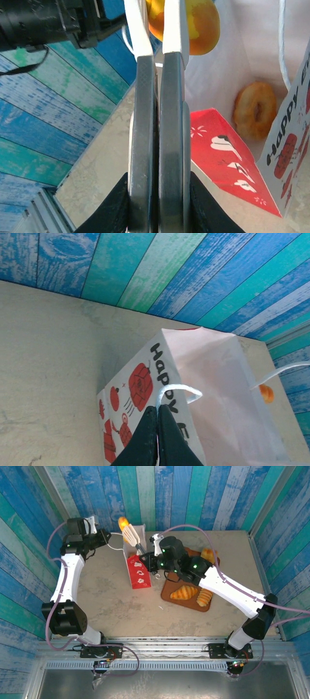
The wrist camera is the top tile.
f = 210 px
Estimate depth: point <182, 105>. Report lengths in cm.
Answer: 8.1cm
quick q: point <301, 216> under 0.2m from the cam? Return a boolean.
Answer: False
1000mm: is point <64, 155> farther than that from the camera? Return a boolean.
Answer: False
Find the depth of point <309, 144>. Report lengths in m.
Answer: 0.357m
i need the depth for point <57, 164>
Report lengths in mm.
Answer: 649mm
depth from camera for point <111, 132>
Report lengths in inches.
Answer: 24.0in
